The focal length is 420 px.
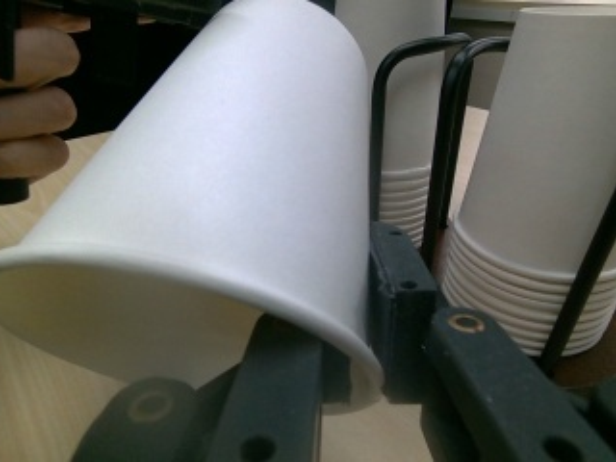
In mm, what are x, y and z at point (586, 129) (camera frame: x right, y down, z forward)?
(92, -33, 135)

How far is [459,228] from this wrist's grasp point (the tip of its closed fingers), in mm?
96

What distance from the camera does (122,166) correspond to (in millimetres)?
76

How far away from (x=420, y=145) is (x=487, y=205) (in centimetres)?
6.2

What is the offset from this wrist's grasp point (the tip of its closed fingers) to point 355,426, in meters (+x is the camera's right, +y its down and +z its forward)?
(0.008, 0.069, 0.053)

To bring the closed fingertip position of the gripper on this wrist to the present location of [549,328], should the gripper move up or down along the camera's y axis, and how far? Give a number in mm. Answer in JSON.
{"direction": "down", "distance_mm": 31}

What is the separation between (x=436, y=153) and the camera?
0.177 metres

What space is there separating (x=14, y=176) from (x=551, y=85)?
0.218 metres

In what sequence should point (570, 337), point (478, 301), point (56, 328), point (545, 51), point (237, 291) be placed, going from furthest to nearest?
1. point (478, 301)
2. point (570, 337)
3. point (545, 51)
4. point (56, 328)
5. point (237, 291)

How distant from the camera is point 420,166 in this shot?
0.224 meters

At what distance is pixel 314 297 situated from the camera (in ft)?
0.231

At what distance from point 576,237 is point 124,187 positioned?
0.496ft

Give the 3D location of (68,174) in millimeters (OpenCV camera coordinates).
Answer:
(-222, -53, 389)

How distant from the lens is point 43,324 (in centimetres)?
9.5

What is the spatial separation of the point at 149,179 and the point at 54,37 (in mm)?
142

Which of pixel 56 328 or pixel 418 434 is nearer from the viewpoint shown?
pixel 56 328

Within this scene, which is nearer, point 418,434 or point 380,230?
point 380,230

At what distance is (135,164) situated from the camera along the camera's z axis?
0.245ft

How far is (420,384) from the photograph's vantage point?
0.078 metres

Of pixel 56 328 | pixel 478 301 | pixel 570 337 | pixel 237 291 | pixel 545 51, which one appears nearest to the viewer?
pixel 237 291

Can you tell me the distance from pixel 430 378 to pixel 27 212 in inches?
13.78

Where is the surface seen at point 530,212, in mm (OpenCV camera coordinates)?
(83, -7, 154)

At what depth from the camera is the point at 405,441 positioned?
0.159 meters

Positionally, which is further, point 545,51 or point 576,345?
point 576,345

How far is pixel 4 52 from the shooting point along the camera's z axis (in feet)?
0.448

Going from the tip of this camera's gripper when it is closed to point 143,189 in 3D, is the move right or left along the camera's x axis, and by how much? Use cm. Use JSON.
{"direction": "left", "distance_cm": 3.9}

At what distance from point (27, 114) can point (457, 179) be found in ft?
1.031
